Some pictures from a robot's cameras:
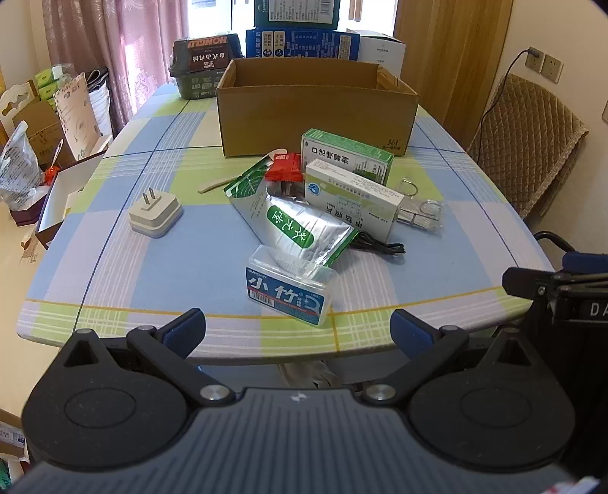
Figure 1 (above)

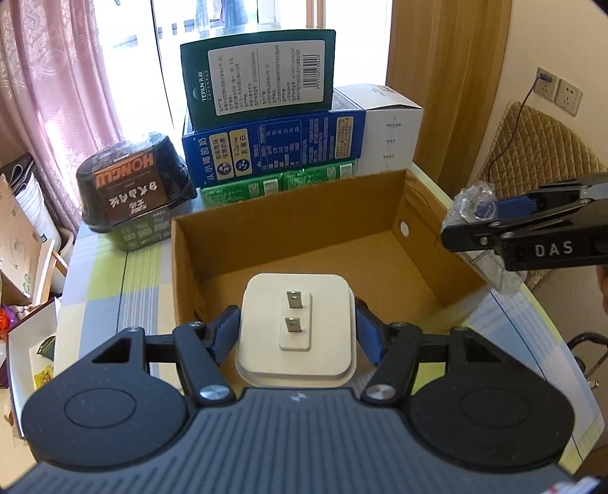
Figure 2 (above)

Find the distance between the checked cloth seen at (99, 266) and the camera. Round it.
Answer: 40 cm
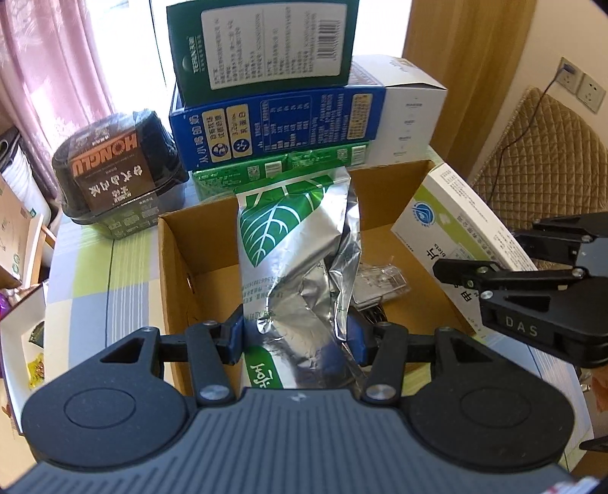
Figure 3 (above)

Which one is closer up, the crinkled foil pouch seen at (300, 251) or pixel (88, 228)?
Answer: the crinkled foil pouch seen at (300, 251)
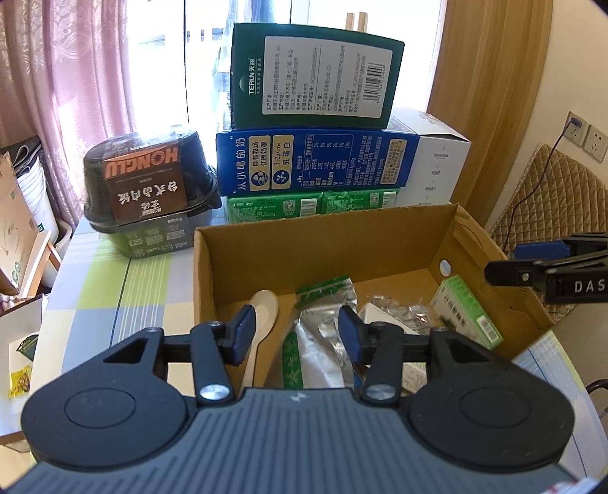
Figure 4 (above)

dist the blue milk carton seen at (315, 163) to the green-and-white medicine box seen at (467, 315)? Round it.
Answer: 26 cm
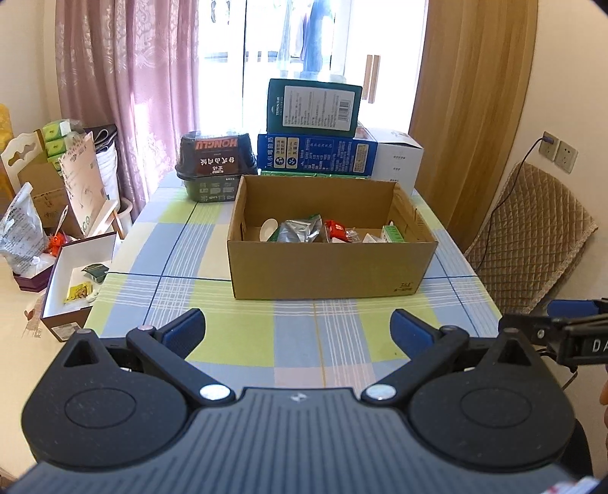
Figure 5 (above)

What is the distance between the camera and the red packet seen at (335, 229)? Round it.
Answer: 53 cm
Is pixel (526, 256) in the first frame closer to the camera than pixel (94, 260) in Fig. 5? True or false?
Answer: true
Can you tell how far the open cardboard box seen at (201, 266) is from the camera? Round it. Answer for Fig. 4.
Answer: 22 cm
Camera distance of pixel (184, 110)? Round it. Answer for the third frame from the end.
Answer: 25 cm
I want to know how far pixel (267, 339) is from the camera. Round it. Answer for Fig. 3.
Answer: 12 cm
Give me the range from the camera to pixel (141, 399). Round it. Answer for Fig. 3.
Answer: 5 cm
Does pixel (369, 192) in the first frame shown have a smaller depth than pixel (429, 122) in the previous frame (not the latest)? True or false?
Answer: true
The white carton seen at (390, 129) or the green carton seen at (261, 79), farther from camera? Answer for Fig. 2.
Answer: the white carton
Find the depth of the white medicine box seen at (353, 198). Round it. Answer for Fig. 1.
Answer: 31 cm
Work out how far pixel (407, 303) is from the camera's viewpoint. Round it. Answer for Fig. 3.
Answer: 34 cm
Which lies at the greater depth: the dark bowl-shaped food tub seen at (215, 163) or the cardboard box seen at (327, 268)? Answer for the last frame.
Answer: the dark bowl-shaped food tub
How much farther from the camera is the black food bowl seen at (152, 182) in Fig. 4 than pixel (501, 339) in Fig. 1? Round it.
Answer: 21 cm
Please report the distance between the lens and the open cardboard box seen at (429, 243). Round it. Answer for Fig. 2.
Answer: 36 cm
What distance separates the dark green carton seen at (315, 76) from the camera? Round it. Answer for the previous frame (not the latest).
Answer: 26 cm
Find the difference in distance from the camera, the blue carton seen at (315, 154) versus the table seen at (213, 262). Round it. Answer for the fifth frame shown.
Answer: 9 cm
